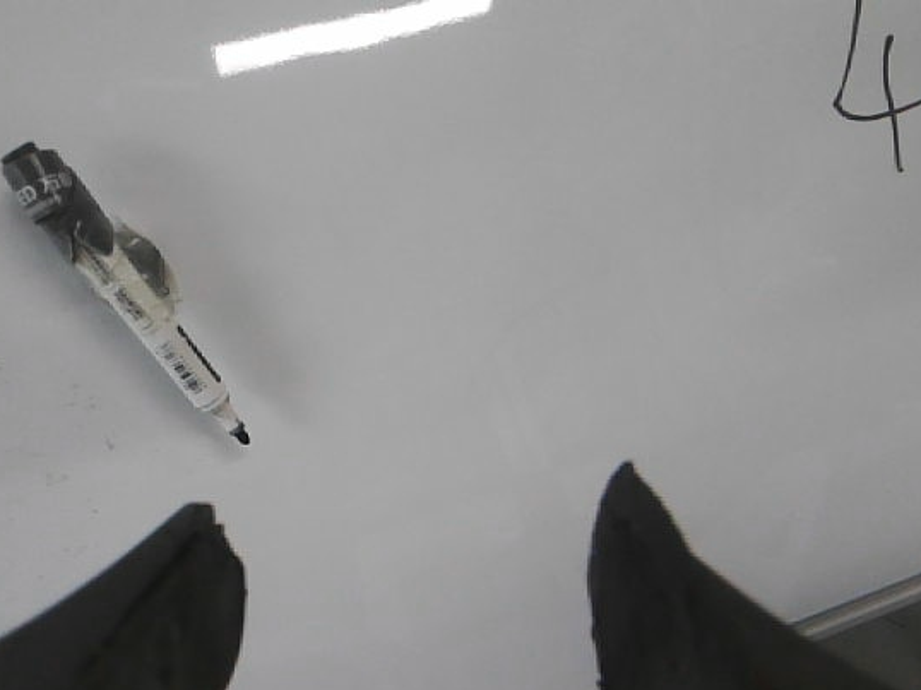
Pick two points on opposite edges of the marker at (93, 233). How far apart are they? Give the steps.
True size ≈ 10.6 cm
Edge pixels: (19, 148), (220, 379)
Apparent size = √((220 - 19)² + (379 - 148)²) = 306 px
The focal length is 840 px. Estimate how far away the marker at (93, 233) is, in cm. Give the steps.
Distance = focal length · true size / apparent size = 840 · 10.6 / 306 = 29.1 cm
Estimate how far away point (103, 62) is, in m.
0.302
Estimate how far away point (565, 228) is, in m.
0.370
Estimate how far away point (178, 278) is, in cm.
33.1
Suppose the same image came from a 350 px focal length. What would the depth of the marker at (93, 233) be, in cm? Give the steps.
Distance = focal length · true size / apparent size = 350 · 10.6 / 306 = 12.1 cm
